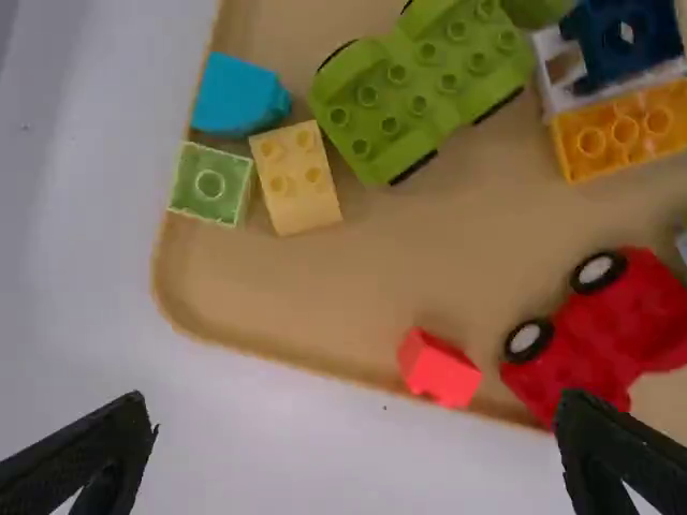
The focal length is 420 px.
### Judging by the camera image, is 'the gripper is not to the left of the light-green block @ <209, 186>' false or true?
true

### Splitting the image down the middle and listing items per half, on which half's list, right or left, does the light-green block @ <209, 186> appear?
left

